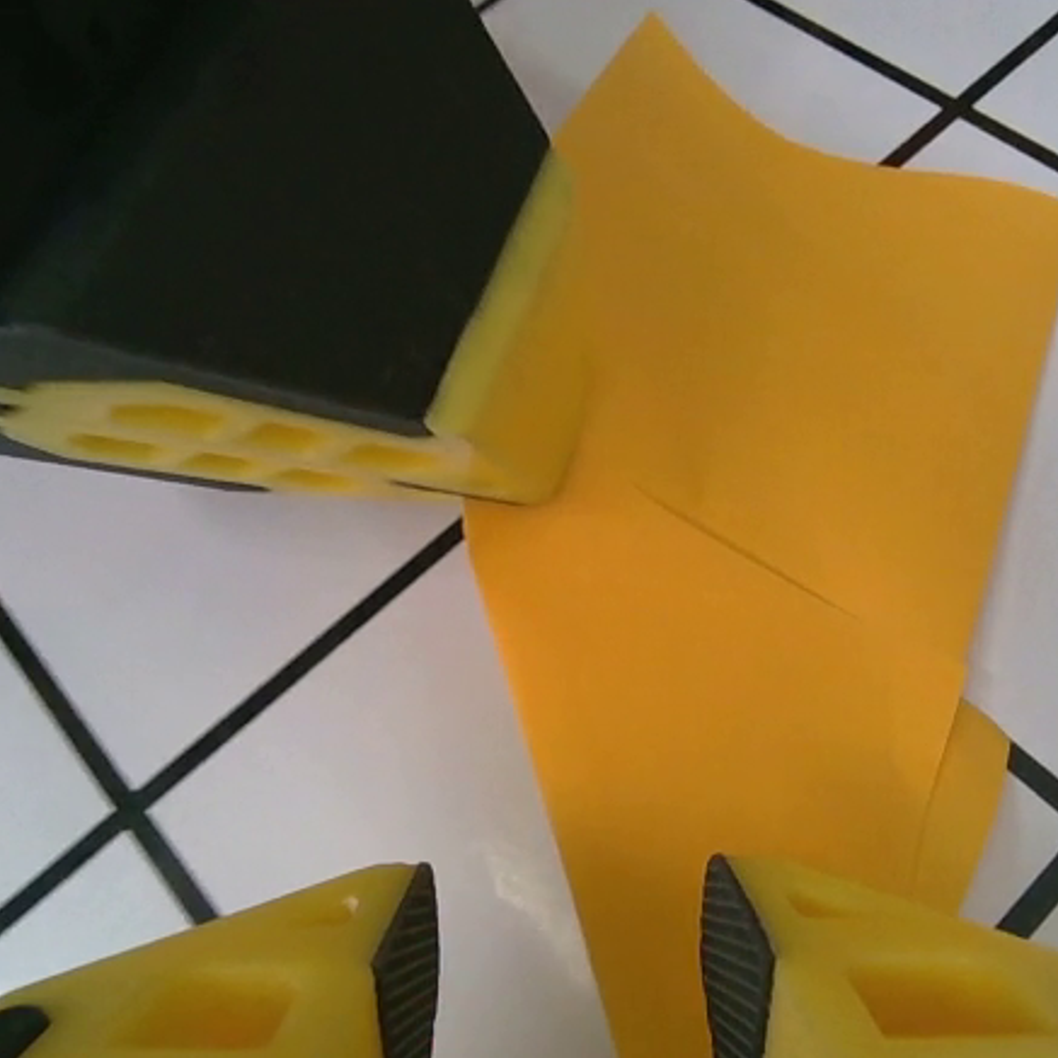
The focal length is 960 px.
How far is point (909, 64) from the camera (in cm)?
19.7
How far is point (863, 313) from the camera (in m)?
0.169
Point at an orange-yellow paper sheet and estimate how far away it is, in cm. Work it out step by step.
Location: (732, 616)
Edge pixels: (472, 552), (974, 616)
Span in pixels = sqrt((974 - 472)^2 + (616 - 552)^2) = 506 px
Actual span ≈ 7.9 cm
Distance from the camera = focal length * actual span / span in pixels = 960 * 7.9 / 506 = 15.0 cm
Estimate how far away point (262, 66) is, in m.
0.079
